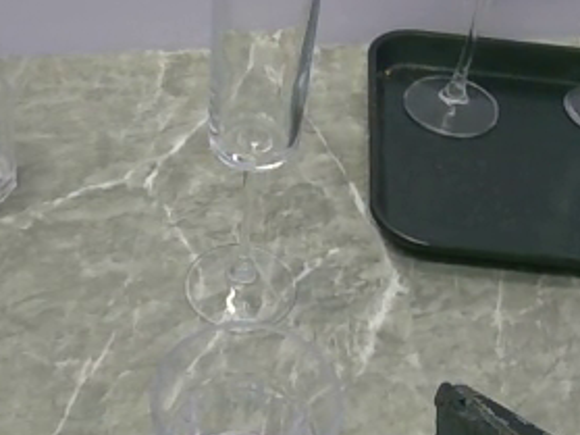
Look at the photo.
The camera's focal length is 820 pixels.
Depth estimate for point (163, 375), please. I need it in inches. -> Looks like 17.4 inches.
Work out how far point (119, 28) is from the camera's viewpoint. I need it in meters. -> About 0.656 meters from the camera.
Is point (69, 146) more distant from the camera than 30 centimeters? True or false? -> true
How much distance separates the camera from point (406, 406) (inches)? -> It's roughly 18.0 inches from the lens.
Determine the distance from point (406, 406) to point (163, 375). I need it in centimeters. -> It's about 13.8 centimeters.
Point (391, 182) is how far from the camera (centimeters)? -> Depth: 58.7 centimeters.
